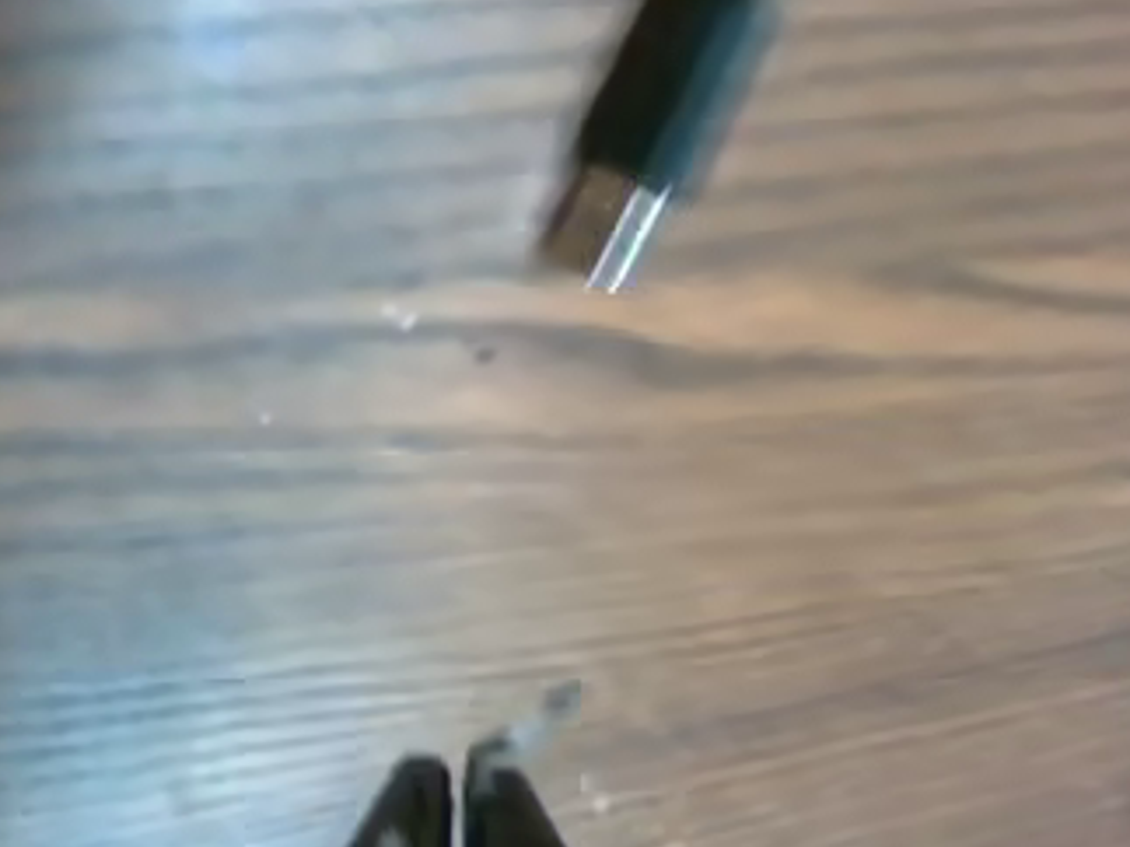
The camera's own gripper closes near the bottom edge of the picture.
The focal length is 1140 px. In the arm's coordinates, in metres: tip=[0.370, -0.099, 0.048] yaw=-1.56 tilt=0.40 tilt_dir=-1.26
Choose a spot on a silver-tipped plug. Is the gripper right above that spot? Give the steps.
Silver-tipped plug: pixel (662, 106)
Where the gripper would land: (297, 543)
Error right in the image: about 0.048 m
Error up in the image: about 0.053 m
Image right, in the arm's axes = (cos(yaw), sin(yaw)) = (cos(-1.56), sin(-1.56)) = (0.011, -1.000)
Image up, in the arm's axes = (-sin(yaw), cos(yaw)) = (1.000, 0.011)
Move = error right * image right + error up * image up = 0.048 * (0.011, -1.000) + 0.053 * (1.000, 0.011) = (0.054, -0.047) m
Target = tip + move = (0.370, -0.099) + (0.054, -0.047) = (0.424, -0.146) m
Distance to move = sqrt(0.054^2 + (-0.047)^2) = 0.072 m
Lined up (within 0.02 m)? 0.072 >= 0.02, so no
